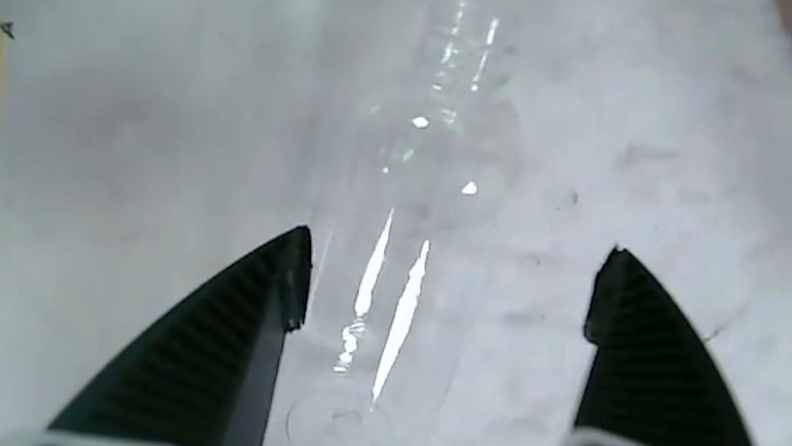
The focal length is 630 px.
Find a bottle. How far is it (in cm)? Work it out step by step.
Position in the image: (432, 166)
Edge pixels: (311, 224), (485, 271)
Size in pixels = sqrt((485 - 311)^2 + (271 - 224)^2) = 180 px
Actual size: about 4.8 cm
Depth = focal length * actual size / size in pixels = 630 * 4.8 / 180 = 16.8 cm
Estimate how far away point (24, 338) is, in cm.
17.7
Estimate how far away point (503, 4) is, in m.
0.144
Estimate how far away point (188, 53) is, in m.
0.149
